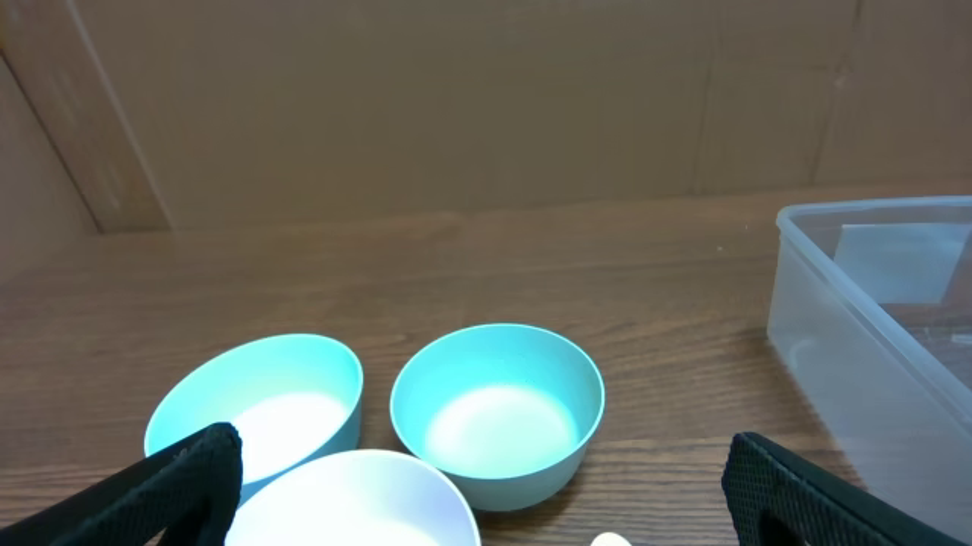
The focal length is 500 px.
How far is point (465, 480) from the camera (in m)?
0.237
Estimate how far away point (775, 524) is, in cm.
8.1
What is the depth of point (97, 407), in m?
0.357
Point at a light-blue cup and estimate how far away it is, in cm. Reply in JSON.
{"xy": [497, 393], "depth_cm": 33.2}
